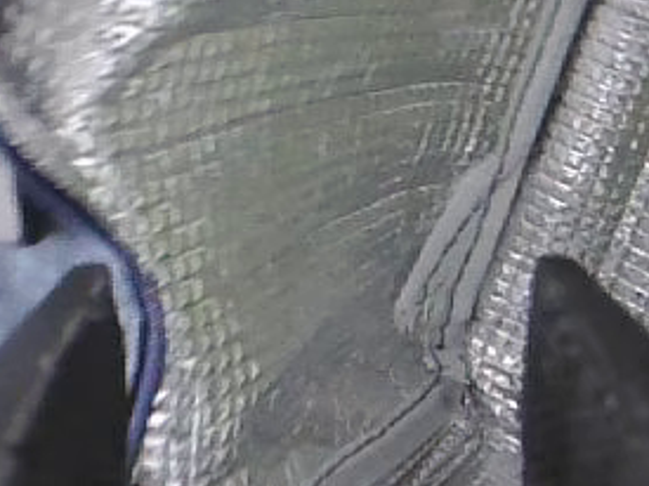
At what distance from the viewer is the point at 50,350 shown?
9.8cm

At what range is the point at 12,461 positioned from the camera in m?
0.084

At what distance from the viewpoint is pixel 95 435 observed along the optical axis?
0.108 metres

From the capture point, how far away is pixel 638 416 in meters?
0.088

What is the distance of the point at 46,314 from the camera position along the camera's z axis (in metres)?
0.105
